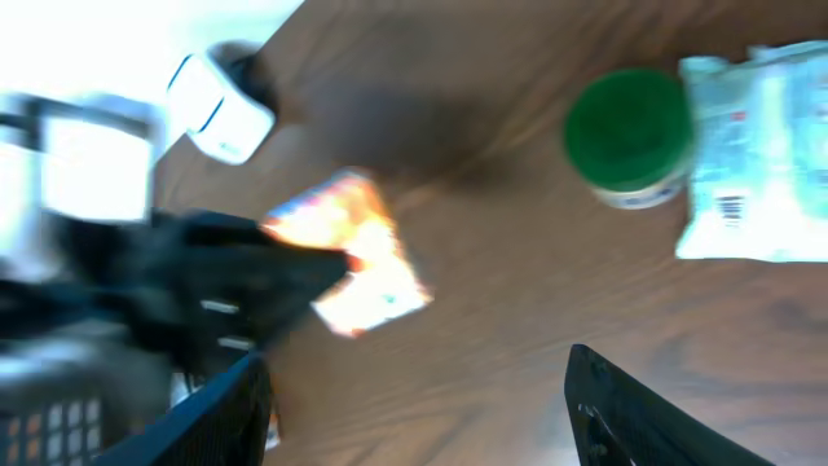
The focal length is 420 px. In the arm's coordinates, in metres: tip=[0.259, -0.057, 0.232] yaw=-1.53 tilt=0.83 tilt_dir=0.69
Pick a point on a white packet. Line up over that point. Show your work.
White packet: at (749, 143)
Where the gripper would land: (604, 340)
Gap right in the picture ~ 0.093 m
Gap up in the picture ~ 0.114 m
Picture right, in the arm's axes = (cos(yaw), sin(yaw)) = (cos(-1.53), sin(-1.53)) = (0.041, -0.999)
Picture up, in the arm's axes = (-sin(yaw), cos(yaw)) = (0.999, 0.041)
Move = gap right * picture right + gap up * picture up = 0.093 * (0.041, -0.999) + 0.114 * (0.999, 0.041) = (0.118, -0.088) m
Target = tip + move = (0.259, -0.057) + (0.118, -0.088) = (0.377, -0.145) m
Distance to move = sqrt(0.118**2 + (-0.088)**2) = 0.147 m
Lined up to begin with (within 0.02 m)? 0.147 >= 0.02, so no
